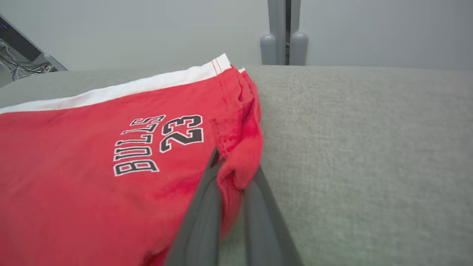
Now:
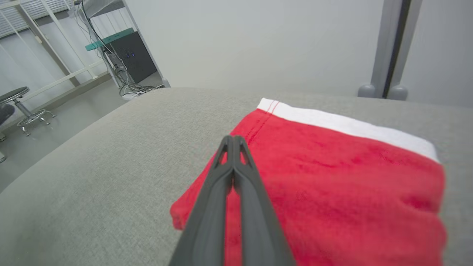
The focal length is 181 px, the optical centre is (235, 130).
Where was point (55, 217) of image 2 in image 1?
out of view
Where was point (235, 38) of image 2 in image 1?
out of view
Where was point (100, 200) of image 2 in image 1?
out of view
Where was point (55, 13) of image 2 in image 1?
out of view
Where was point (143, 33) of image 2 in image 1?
out of view
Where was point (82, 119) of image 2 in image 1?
out of view
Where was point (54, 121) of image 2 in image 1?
out of view
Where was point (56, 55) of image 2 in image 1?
out of view
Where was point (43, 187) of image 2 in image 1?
out of view
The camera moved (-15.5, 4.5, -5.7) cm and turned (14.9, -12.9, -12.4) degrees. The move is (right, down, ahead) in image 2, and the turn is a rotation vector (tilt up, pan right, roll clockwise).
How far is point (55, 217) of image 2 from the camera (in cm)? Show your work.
Same point in image 1: out of view, so can't triangulate
Estimated depth ≈ 22.1 cm
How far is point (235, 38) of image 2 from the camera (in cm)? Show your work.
Same point in image 1: out of view, so can't triangulate
Estimated depth ≈ 62.6 cm
